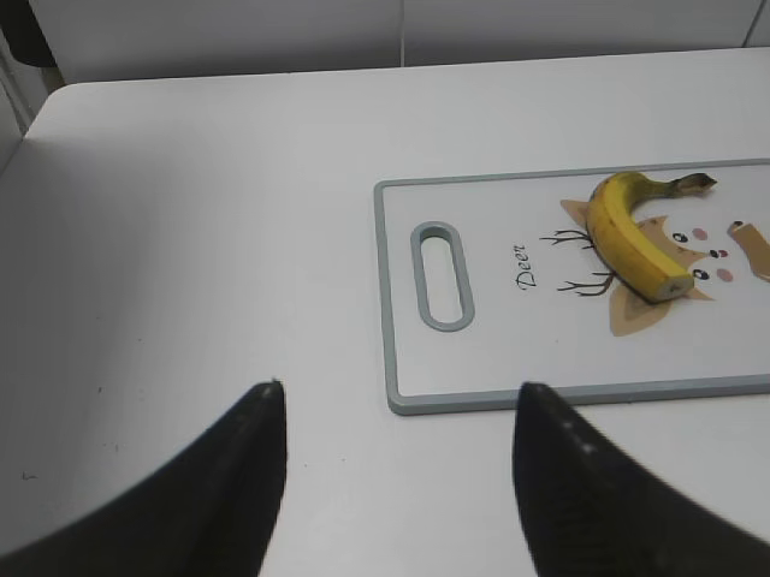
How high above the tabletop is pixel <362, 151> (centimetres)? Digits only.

0.0

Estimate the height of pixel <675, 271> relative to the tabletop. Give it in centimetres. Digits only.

3.3

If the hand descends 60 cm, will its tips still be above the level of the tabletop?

no

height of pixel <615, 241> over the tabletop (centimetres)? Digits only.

3.0

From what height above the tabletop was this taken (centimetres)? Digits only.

35.1

